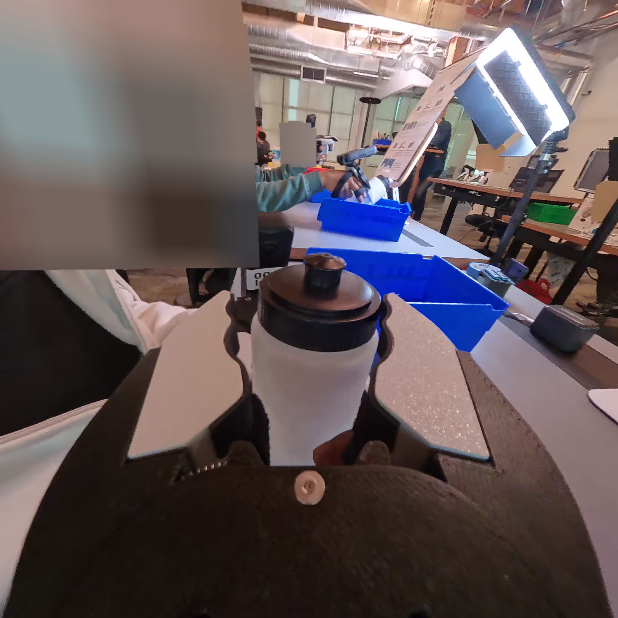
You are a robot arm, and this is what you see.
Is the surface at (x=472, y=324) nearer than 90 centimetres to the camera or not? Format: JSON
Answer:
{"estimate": true}
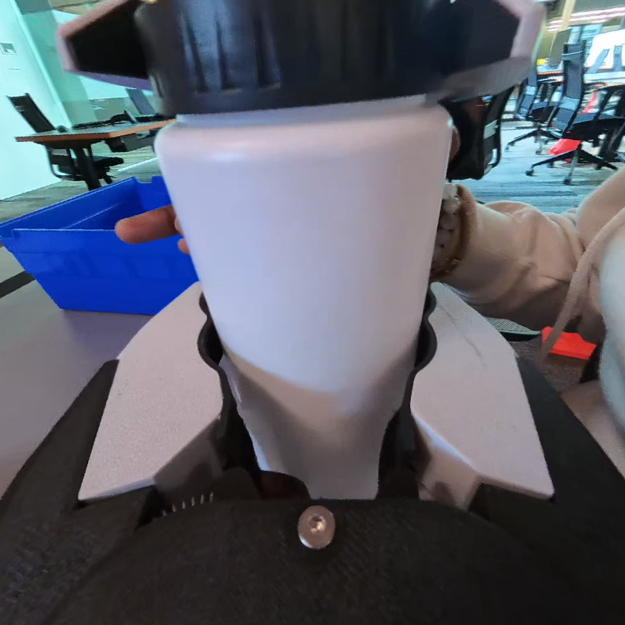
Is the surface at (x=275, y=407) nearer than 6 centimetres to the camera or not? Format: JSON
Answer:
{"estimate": false}
